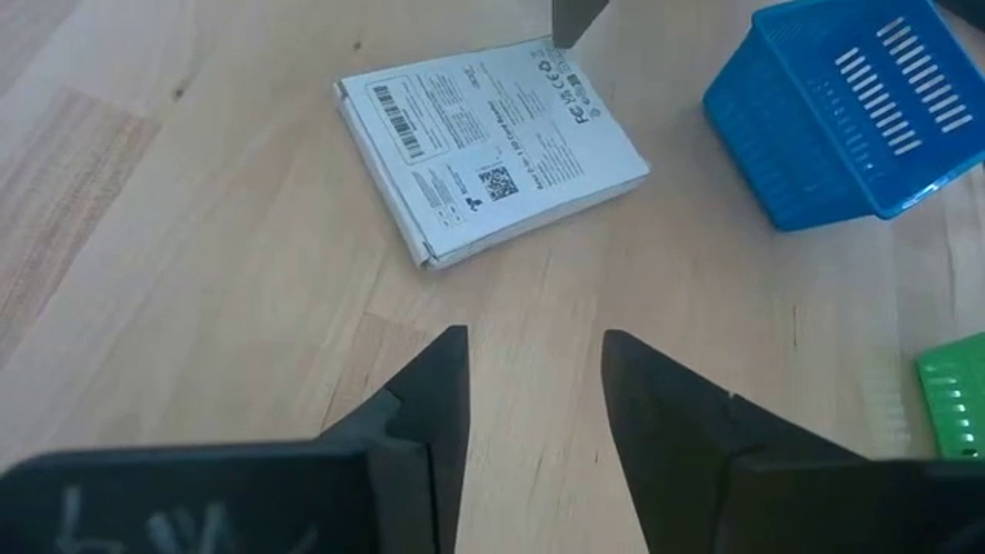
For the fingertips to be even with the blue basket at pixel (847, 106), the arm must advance 0.24 metres.
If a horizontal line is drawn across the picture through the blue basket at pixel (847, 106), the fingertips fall below it.
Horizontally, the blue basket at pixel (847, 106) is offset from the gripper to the right.
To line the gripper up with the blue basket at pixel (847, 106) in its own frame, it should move 0.22 metres right and 0.04 metres up.
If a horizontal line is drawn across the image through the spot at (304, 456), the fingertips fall above it.
